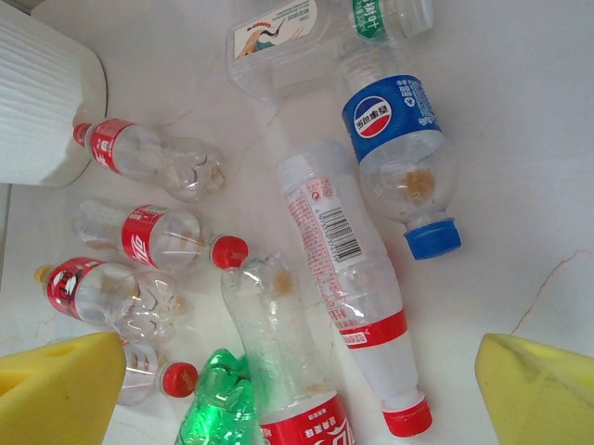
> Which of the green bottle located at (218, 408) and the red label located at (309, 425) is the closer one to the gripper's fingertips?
red label
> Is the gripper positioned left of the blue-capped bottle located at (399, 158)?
Yes
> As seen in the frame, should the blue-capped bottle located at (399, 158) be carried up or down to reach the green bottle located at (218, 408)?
down
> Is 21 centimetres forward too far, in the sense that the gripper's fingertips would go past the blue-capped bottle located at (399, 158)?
Yes
